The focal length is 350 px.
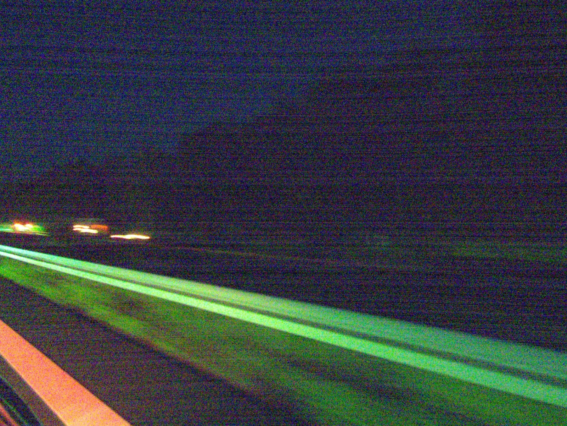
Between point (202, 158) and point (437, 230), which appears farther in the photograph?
point (202, 158)

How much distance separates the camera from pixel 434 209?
25.2m

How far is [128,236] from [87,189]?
52193mm

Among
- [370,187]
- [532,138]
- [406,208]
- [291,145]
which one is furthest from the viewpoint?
[291,145]

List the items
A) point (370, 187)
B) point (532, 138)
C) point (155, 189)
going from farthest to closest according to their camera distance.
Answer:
1. point (155, 189)
2. point (370, 187)
3. point (532, 138)

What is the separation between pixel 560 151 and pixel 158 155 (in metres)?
49.7

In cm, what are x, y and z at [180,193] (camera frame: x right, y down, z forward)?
(-1332, -247, 4542)

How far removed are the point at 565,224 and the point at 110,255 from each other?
2324cm

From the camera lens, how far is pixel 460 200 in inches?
956

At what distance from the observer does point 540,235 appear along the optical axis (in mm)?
20198

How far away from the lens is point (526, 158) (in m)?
21.3

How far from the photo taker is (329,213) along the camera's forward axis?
102ft

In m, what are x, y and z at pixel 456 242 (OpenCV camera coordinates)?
(11.05, 1.86, 22.67)

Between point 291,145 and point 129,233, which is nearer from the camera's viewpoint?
point 129,233

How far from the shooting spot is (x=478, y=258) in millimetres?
17074

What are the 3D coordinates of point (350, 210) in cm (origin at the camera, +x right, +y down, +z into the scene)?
(611, -24, 3242)

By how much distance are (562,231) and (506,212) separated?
329 cm

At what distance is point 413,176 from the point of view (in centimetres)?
2534

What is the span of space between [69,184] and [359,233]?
66996mm

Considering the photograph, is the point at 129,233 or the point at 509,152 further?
the point at 129,233

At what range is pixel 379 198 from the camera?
91.9 feet

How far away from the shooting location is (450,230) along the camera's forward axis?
23.6 metres

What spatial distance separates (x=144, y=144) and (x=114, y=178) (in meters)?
10.4
